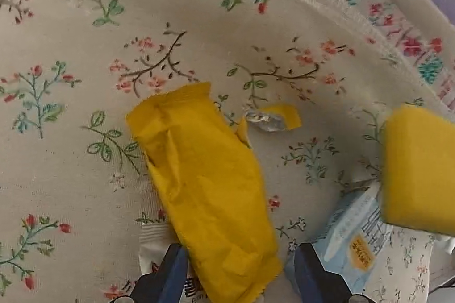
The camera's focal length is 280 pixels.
Operator: the yellow wrapper @ (206, 176), width
Round it.
Robot: 0.05 m
Operator: Need depth of the yellow wrapper @ (206, 176) from the camera. Round it.
Robot: 0.13 m
